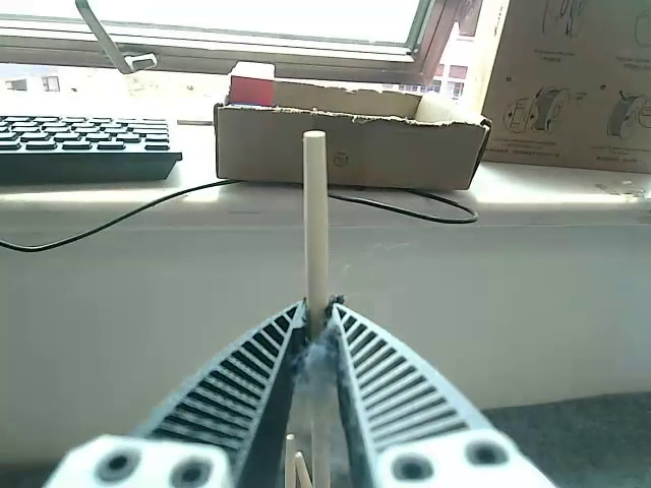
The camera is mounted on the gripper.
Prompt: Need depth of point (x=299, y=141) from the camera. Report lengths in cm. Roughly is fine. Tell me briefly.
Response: In this image, the depth of point (x=299, y=141) is roughly 29cm.

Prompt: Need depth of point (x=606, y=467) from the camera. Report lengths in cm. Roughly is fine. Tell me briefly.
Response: In this image, the depth of point (x=606, y=467) is roughly 46cm.

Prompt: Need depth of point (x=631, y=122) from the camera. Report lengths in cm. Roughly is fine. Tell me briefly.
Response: In this image, the depth of point (x=631, y=122) is roughly 39cm.

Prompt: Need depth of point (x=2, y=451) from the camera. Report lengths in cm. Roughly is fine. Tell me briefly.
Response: In this image, the depth of point (x=2, y=451) is roughly 39cm.

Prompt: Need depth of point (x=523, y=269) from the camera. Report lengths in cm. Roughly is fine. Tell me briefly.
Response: In this image, the depth of point (x=523, y=269) is roughly 40cm.

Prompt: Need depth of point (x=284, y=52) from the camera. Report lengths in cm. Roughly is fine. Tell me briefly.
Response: In this image, the depth of point (x=284, y=52) is roughly 60cm.

